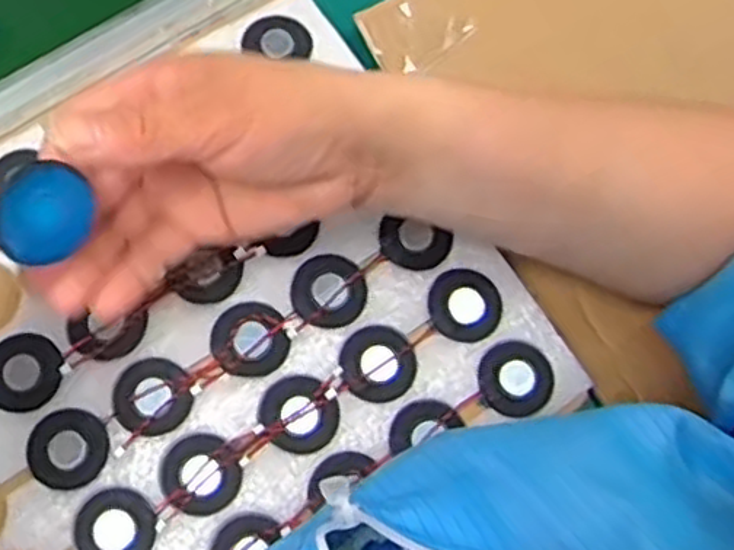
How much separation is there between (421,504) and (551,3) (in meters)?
0.344

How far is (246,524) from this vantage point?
37.3 cm

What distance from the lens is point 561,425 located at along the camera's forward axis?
0.343 meters

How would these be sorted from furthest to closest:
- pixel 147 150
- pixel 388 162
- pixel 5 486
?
pixel 5 486 → pixel 388 162 → pixel 147 150

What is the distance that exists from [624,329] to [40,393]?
28.0cm

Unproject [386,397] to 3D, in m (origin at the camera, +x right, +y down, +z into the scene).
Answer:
(0.009, 0.054, 0.395)

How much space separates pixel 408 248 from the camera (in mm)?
412

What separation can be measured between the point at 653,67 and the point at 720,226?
195mm

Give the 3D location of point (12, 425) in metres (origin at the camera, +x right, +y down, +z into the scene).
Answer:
(-0.153, 0.065, 0.377)

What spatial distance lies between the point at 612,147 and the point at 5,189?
232 mm

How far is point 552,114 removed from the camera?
0.349m

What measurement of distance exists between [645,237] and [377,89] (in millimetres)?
137

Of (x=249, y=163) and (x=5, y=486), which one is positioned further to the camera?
(x=5, y=486)

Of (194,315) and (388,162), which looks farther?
(194,315)

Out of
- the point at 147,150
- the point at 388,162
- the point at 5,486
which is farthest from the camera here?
the point at 5,486

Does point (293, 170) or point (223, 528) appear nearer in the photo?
point (293, 170)

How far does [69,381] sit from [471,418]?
0.585 ft

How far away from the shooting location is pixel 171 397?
15.07 inches

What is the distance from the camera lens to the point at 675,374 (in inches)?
17.34

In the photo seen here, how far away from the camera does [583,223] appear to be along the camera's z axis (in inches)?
14.43

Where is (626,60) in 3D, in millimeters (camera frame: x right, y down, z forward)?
(158, -131, 551)

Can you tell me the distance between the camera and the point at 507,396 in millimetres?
401

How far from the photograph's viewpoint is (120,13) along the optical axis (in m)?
0.497
